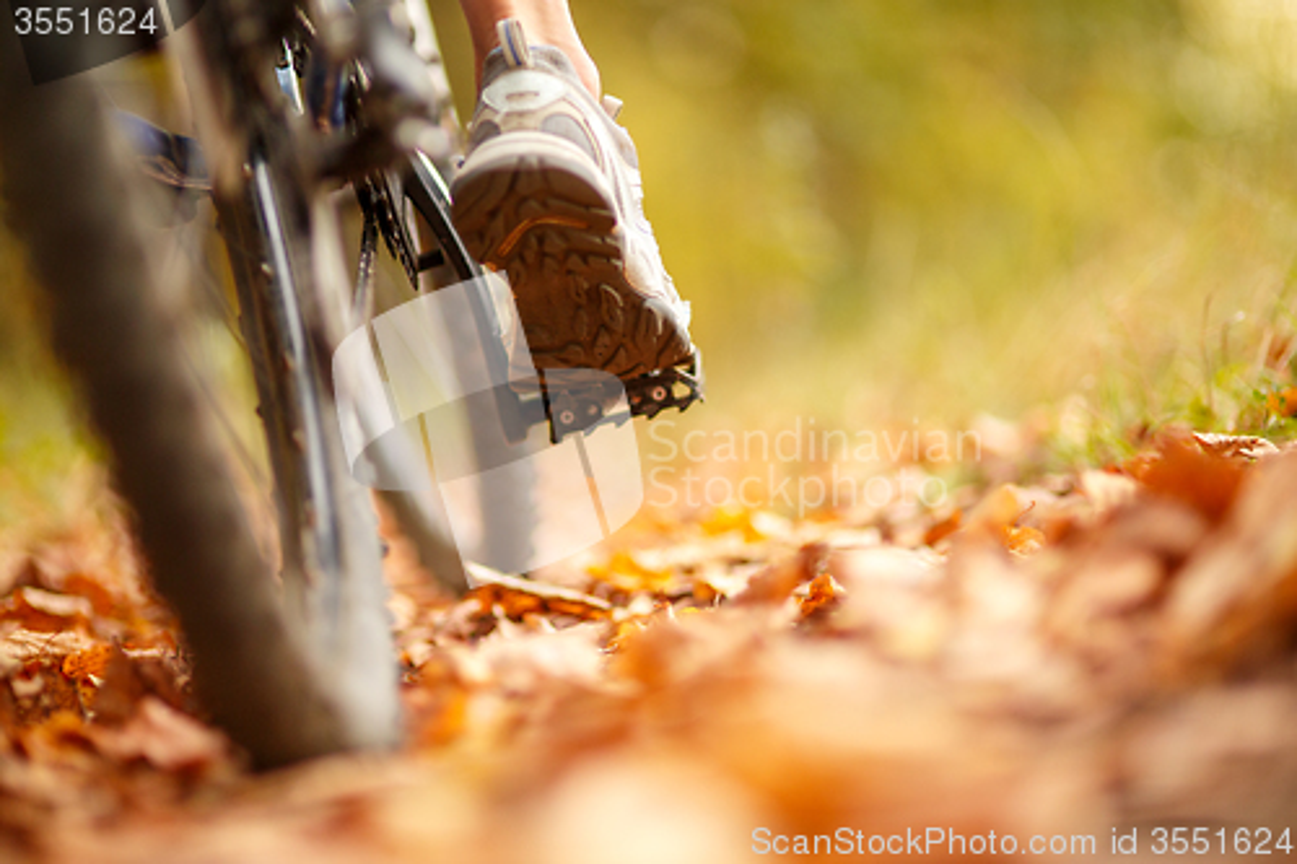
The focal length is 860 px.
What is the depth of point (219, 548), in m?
0.276
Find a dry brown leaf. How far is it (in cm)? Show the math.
Position in the image: (533, 598)
Edges: (475, 587), (610, 613)
Size in the image = sqrt((610 - 475)**2 + (613 - 587)**2) = 137 px
Physical size ~ 8.5 cm
Depth = focal length * physical size / size in the image = 860 * 8.5 / 137 = 53.4 cm
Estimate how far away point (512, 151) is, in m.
0.435
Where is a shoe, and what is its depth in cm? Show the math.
Position in the image: (566, 219)
Edges: (499, 24), (631, 377)
Size in the image = sqrt((631 - 499)**2 + (377 - 24)**2) = 377 px
Physical size ~ 20.6 cm
Depth = focal length * physical size / size in the image = 860 * 20.6 / 377 = 47.0 cm
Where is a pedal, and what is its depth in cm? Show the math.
Position in the image: (636, 398)
Edges: (548, 416), (704, 380)
Size in the image = sqrt((704 - 548)**2 + (416 - 380)**2) = 160 px
Physical size ~ 10.8 cm
Depth = focal length * physical size / size in the image = 860 * 10.8 / 160 = 58.0 cm
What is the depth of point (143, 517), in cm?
27.3
